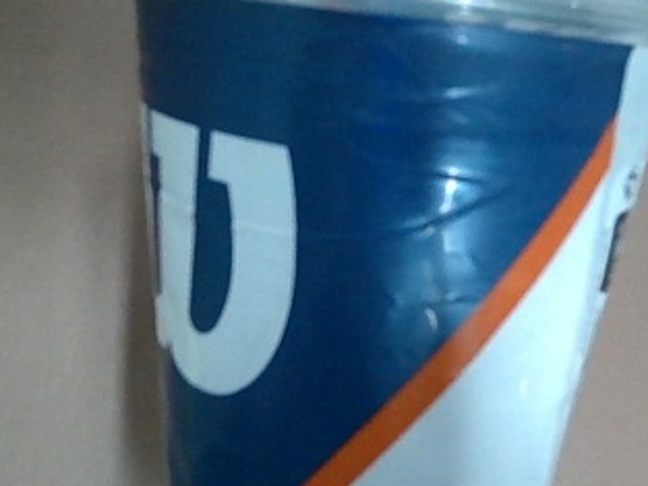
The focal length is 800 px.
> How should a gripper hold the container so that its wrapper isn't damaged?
Gently, around its sides
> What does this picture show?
It shows a close-up of a shiny cylindrical container with a dark blue and white wrapper, an orange diagonal stripe and a large white letter, against a plain beige-pink background.
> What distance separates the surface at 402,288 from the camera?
91 millimeters
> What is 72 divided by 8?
Nine
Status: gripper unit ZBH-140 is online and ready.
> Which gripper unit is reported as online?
The unit reported as online is ZBH-140.
